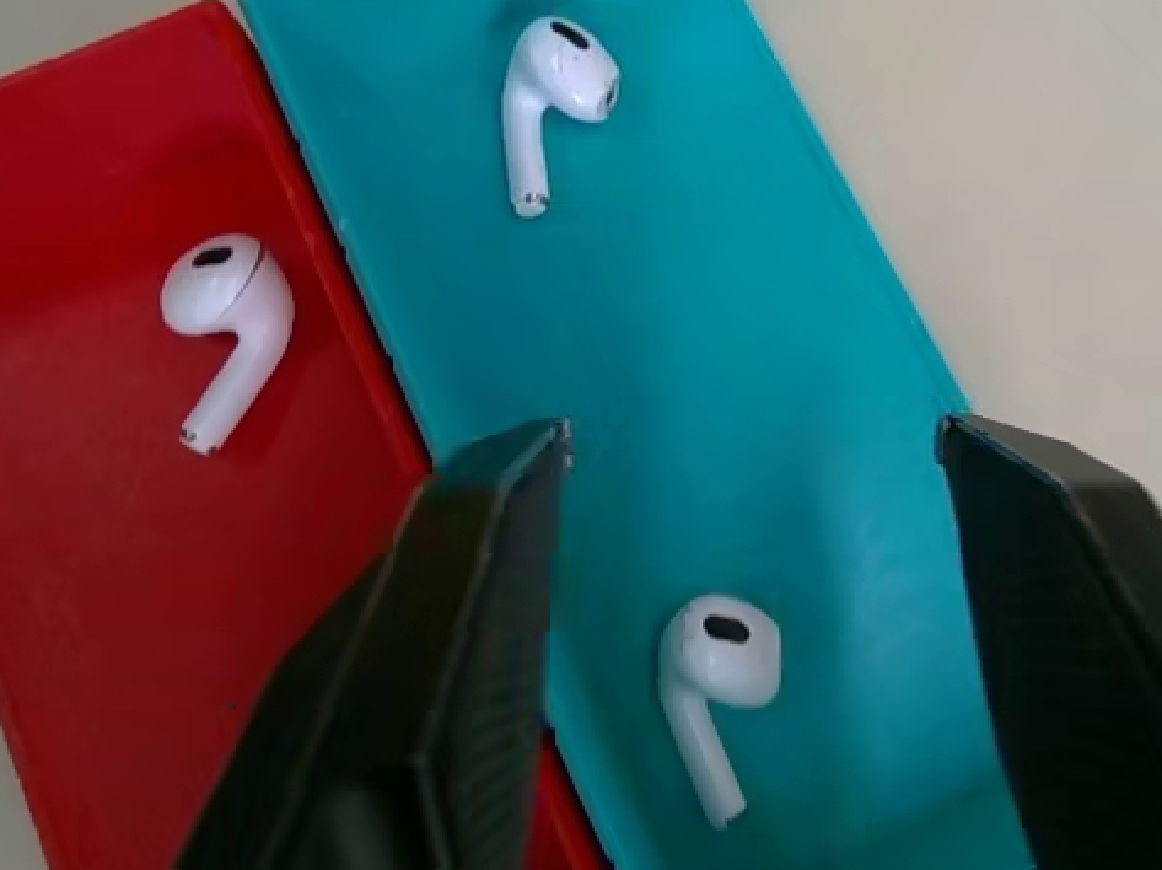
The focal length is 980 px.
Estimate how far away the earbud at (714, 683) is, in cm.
14.5
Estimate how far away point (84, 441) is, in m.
0.160
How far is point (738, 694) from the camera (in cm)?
14.9
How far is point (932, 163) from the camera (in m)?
0.188
